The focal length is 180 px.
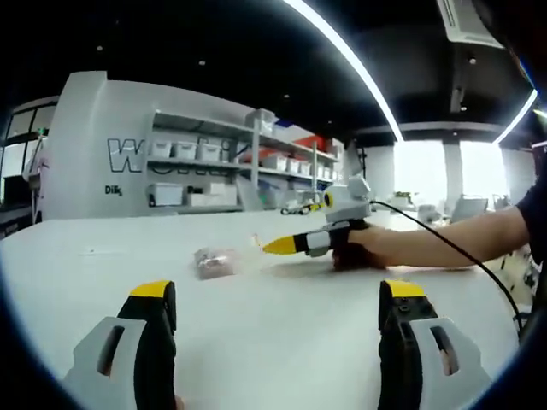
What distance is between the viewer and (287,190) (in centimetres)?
358.8

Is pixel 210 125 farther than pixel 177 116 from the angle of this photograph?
Yes

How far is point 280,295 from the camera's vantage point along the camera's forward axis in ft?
0.68

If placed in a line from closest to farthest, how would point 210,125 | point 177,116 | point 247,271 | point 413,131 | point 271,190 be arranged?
1. point 247,271
2. point 177,116
3. point 210,125
4. point 271,190
5. point 413,131

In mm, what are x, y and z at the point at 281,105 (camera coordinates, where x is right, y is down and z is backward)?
(87, -1970, -3201)

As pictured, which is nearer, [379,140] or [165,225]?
[165,225]

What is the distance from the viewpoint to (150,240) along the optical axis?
39.1cm

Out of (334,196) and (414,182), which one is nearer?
(334,196)

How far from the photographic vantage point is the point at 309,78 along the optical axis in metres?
2.46

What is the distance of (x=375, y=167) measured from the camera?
4522mm

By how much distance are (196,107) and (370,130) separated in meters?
4.37

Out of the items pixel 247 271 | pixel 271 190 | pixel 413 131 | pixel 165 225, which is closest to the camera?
pixel 247 271

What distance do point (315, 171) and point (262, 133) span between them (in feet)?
4.71

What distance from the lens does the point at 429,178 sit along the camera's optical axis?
138.93 inches

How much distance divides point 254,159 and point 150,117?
1483 millimetres

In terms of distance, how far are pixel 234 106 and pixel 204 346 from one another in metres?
3.35

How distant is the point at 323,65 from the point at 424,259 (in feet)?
9.77

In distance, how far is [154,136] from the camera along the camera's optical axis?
1.93 meters

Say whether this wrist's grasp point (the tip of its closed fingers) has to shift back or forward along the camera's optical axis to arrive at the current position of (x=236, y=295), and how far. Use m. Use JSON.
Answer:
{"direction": "forward", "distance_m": 0.078}

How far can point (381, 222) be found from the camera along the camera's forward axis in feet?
2.61

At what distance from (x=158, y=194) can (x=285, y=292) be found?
2148 millimetres

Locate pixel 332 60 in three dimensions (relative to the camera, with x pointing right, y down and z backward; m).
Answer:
(0.831, -2.165, -1.965)

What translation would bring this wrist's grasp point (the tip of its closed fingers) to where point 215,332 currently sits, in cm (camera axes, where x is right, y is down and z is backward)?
(-5.4, 6.6, -0.4)

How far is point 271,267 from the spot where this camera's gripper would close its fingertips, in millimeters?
182

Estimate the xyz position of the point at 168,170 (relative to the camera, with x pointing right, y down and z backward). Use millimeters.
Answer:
(-1510, -485, -2172)

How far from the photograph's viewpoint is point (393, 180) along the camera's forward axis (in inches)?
165.75

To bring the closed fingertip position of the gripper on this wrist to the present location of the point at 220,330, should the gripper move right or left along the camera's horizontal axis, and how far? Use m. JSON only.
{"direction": "left", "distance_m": 0.051}
